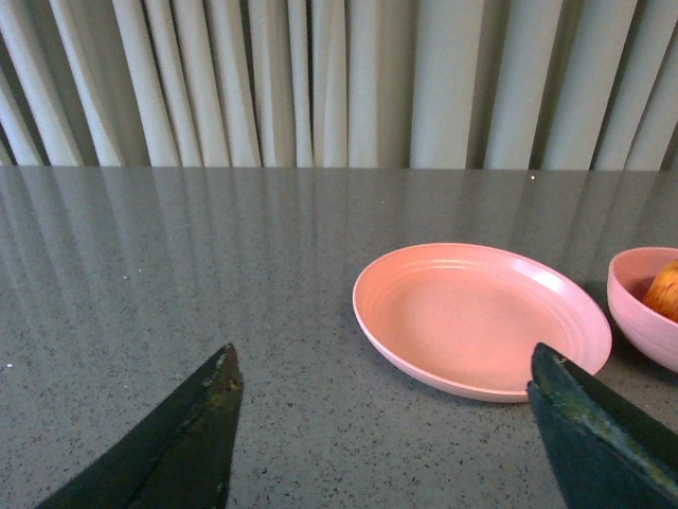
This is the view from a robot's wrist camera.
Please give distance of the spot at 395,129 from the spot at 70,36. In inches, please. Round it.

20 in

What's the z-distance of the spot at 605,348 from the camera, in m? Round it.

0.29 m

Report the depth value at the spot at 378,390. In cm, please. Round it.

29 cm

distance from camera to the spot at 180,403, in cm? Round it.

8 cm

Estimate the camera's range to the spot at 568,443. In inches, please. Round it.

3 in

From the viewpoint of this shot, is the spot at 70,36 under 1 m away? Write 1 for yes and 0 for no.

1

